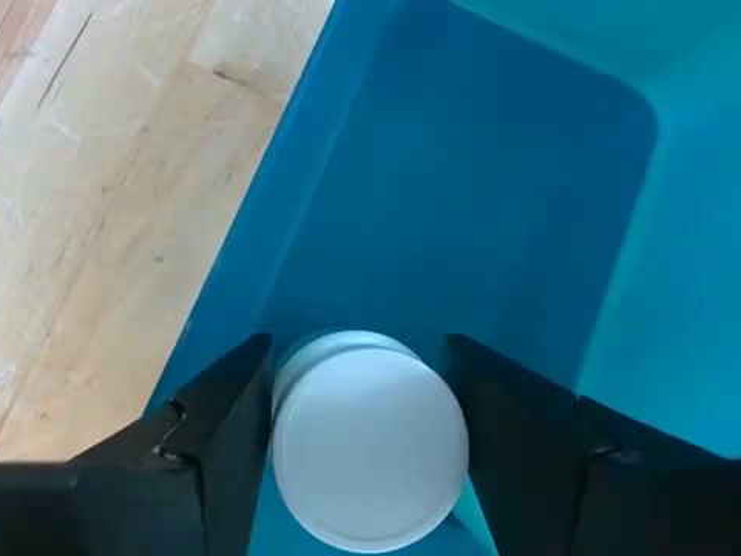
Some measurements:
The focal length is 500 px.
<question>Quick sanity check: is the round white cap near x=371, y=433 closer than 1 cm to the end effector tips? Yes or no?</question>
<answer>No.</answer>
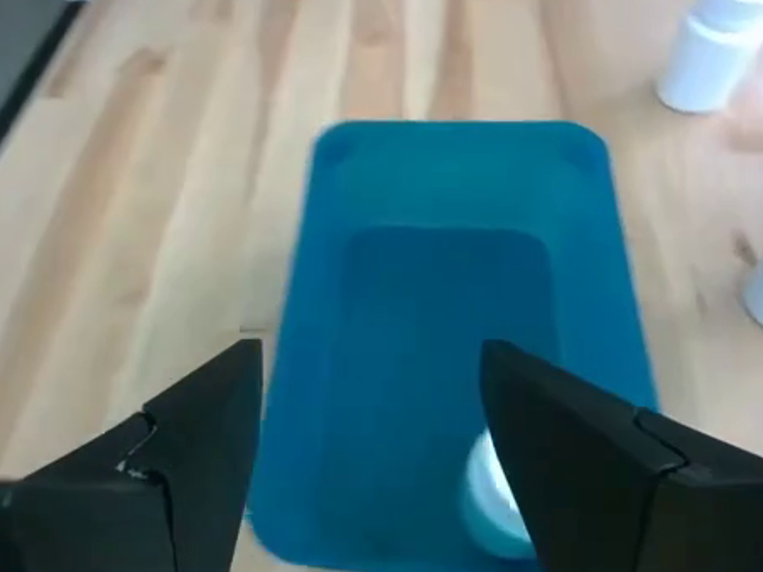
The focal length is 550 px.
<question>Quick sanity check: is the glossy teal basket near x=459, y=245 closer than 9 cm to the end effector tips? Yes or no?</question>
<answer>No.</answer>
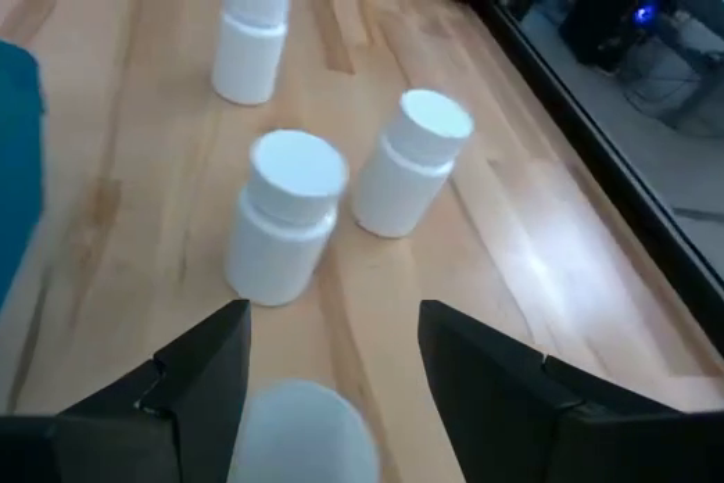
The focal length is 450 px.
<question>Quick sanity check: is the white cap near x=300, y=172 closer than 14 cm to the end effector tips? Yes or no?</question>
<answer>Yes.</answer>
